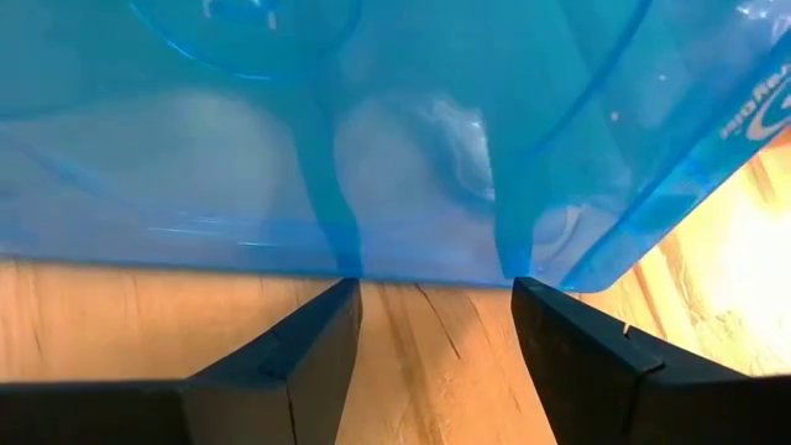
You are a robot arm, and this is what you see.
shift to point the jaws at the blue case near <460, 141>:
0 cm to the right, 4 cm up
